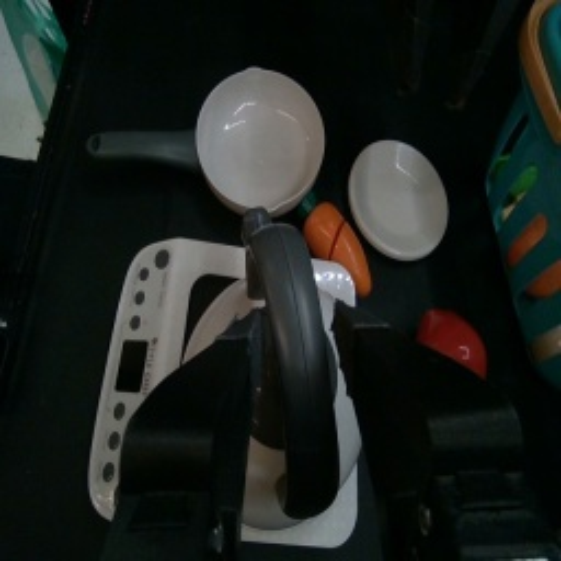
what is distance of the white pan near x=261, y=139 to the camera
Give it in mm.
The camera is 325 millimetres from the white pan near x=261, y=139.
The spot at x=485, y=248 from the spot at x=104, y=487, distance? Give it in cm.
It comes to 34.7 centimetres.
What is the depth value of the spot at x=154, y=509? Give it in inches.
It's roughly 2.7 inches from the lens.
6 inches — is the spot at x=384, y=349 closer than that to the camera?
Yes.
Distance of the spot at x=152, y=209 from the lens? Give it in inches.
About 12.1 inches from the camera.
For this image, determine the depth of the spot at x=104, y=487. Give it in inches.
Approximately 8.6 inches.
